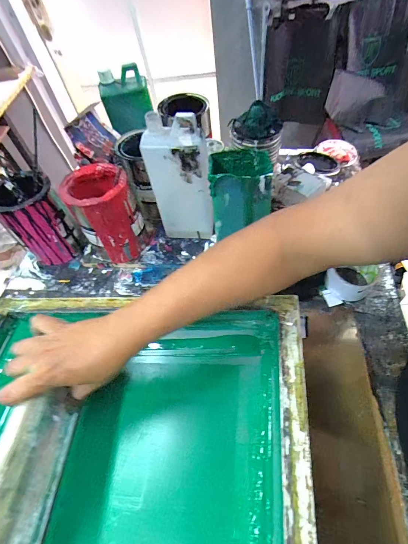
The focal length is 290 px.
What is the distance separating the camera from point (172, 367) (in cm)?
42.4

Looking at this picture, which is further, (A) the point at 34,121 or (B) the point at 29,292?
(A) the point at 34,121

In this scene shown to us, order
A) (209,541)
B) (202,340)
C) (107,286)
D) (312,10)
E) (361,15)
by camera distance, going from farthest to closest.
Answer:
(361,15) > (312,10) > (107,286) > (202,340) > (209,541)

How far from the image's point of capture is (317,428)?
547 mm

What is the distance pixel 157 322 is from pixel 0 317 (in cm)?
33.0

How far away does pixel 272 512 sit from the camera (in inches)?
11.39

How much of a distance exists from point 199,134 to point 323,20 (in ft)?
4.631

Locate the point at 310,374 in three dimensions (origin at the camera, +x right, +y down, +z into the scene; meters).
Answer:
(0.245, 0.237, 0.612)

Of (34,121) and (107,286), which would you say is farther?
(34,121)

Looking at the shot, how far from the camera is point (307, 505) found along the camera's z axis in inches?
10.15

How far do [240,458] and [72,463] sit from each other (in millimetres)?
224

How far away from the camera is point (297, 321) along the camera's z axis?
0.389 meters

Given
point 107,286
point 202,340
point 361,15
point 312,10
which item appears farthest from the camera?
point 361,15

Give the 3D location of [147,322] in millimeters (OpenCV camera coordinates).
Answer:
(-60, 58, 320)

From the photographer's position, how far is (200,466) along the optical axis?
33.2 centimetres

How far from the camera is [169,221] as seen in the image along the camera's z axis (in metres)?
0.579

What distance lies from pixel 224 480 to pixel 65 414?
0.211 metres

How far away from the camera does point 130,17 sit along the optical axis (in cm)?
152.2

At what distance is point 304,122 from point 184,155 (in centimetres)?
173.2

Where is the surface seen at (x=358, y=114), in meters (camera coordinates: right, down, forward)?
(0.871, -0.865, 1.603)

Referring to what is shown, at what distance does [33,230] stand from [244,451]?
20.09 inches

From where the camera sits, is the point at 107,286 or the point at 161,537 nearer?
the point at 161,537

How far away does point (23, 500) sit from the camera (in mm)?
288
